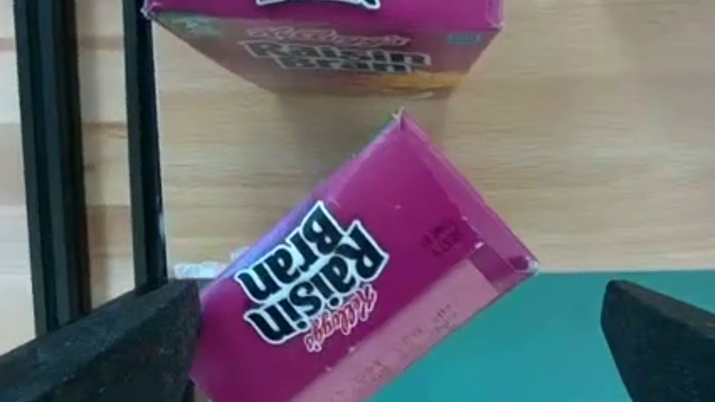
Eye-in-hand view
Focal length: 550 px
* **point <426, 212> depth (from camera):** 0.105 meters
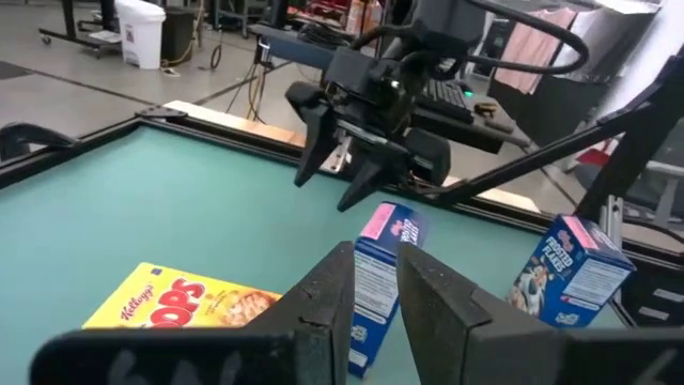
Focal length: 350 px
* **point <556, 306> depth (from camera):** 0.322 meters
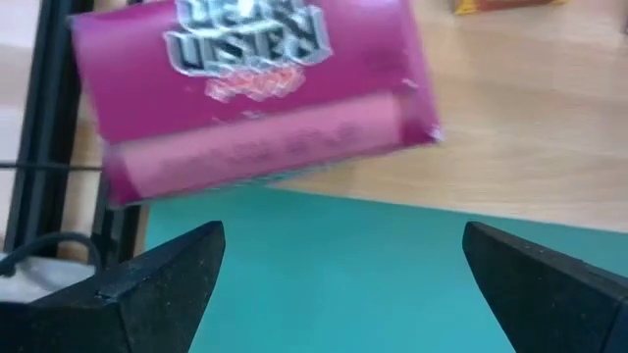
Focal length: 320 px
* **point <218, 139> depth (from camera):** 0.061 meters
